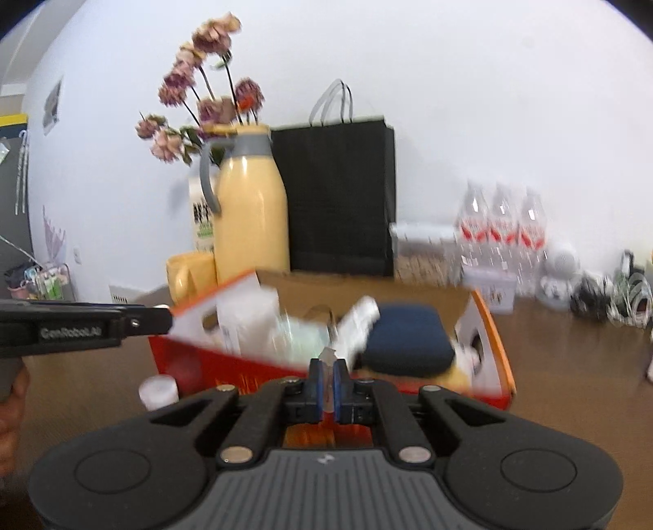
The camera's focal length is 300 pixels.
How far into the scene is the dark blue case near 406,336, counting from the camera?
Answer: 235 mm or so.
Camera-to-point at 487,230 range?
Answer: Estimated at 521 mm.
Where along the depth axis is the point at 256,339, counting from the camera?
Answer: The depth is 288 mm.
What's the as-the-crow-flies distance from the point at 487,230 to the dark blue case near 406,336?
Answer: About 410 mm, straight-line.
